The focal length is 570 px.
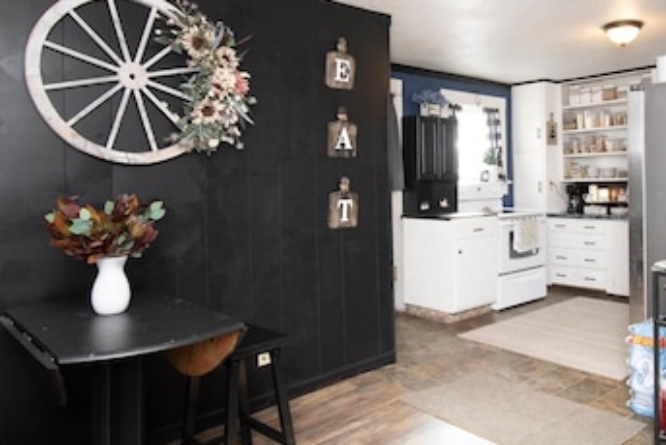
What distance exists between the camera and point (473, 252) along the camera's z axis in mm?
4869

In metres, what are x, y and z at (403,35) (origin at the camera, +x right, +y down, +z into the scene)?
(0.56, -1.46, 4.32)

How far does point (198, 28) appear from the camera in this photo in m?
2.91

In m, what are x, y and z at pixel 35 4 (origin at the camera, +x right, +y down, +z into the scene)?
(-1.22, -0.93, 2.64)

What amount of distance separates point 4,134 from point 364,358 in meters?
2.27

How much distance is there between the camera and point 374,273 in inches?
149

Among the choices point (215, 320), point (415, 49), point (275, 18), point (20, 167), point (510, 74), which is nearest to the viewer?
point (215, 320)

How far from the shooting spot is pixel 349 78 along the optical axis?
3.55m

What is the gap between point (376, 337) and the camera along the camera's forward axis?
3.81 metres

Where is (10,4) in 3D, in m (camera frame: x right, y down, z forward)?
(-1.29, -0.91, 2.59)

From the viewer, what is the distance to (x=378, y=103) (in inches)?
147

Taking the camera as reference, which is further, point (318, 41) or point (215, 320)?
point (318, 41)

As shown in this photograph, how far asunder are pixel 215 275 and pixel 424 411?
1.31 m

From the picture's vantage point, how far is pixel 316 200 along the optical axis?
348 cm

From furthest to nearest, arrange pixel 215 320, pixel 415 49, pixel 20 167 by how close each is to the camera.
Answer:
pixel 415 49
pixel 20 167
pixel 215 320

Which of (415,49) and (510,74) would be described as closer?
(415,49)

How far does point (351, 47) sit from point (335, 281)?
1.47 metres

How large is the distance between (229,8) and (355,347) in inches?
83.7

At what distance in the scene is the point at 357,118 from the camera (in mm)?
3633

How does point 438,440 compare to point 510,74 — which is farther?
point 510,74

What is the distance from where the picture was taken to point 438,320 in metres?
4.93

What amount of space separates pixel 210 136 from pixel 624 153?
4.53 metres

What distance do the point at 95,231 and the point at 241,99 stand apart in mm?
1094
